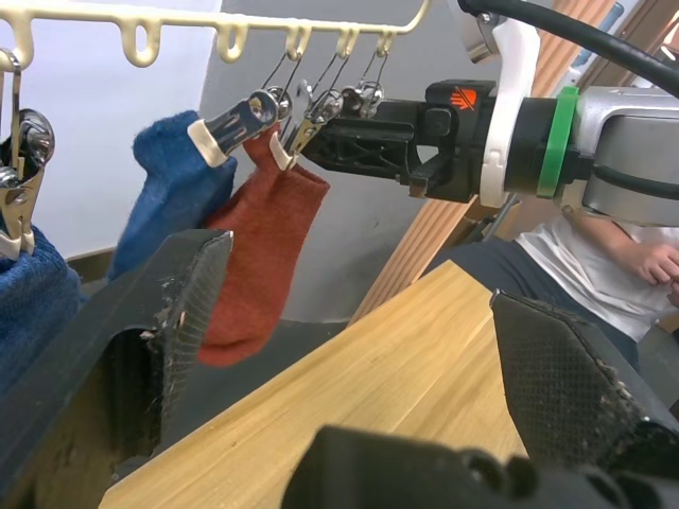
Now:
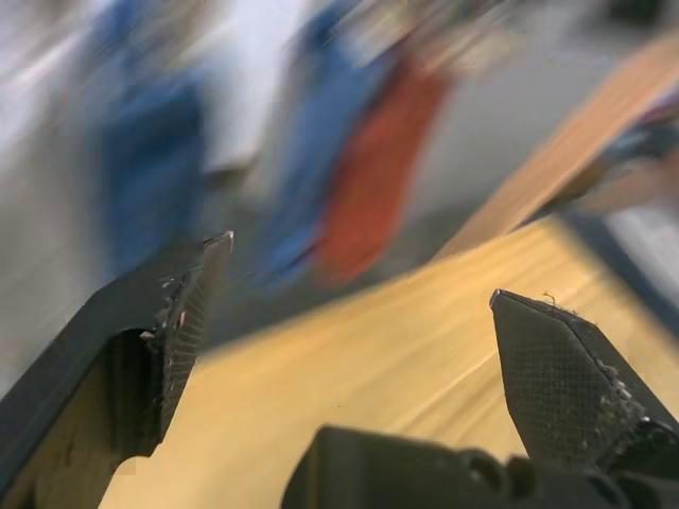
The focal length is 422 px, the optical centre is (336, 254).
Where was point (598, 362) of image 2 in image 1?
on the gripper
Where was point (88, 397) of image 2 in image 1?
on the gripper
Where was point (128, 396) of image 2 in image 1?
on the gripper
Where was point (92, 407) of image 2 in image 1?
on the gripper
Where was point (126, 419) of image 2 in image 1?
on the gripper
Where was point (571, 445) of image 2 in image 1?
on the gripper
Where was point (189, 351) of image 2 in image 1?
on the gripper
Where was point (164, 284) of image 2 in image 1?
on the gripper
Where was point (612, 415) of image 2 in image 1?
on the gripper
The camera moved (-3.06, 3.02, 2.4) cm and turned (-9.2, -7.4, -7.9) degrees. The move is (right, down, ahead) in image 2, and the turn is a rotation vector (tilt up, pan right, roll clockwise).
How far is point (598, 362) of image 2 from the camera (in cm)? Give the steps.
Match in image 1: it moves with the camera, so can't triangulate
Depth by eye ≈ 7.1 cm
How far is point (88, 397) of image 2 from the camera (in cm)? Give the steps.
Match in image 1: it moves with the camera, so can't triangulate
Depth by eye ≈ 5.7 cm
